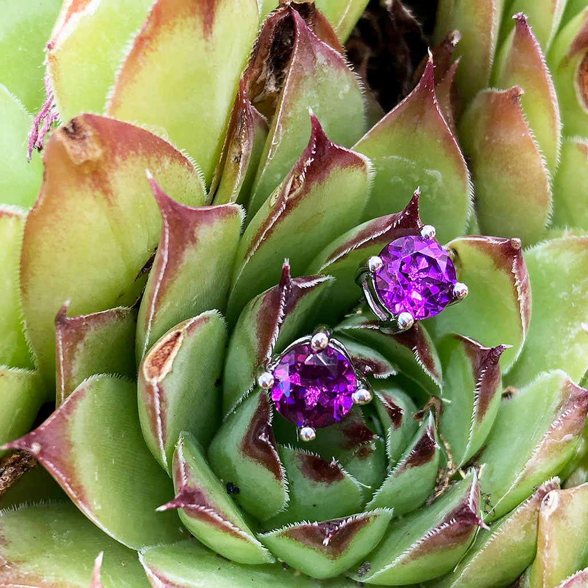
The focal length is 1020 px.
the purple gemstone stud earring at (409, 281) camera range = 7.4 cm
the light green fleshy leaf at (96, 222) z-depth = 7.0 cm
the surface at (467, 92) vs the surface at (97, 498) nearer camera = The surface at (97, 498)
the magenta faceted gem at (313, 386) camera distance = 7.2 cm
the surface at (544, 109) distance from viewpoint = 8.3 cm
